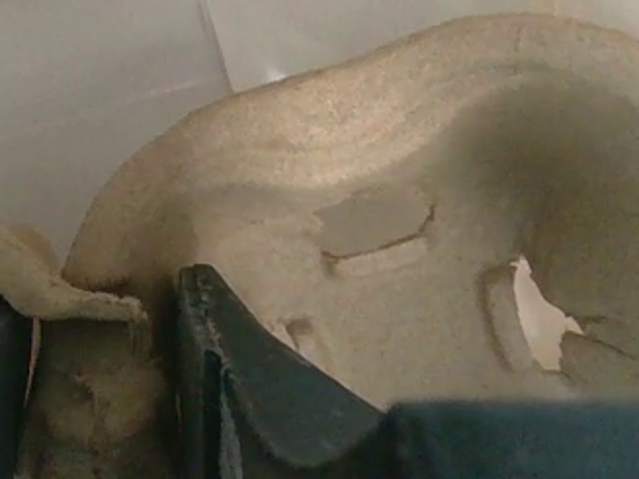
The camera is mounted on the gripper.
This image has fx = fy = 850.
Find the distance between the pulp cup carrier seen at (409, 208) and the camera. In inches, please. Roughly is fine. Around 6 in.
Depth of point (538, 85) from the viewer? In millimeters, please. Around 135 mm.
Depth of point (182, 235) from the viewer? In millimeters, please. Around 139 mm.
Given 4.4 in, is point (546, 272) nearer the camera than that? No.
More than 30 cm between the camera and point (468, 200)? No.
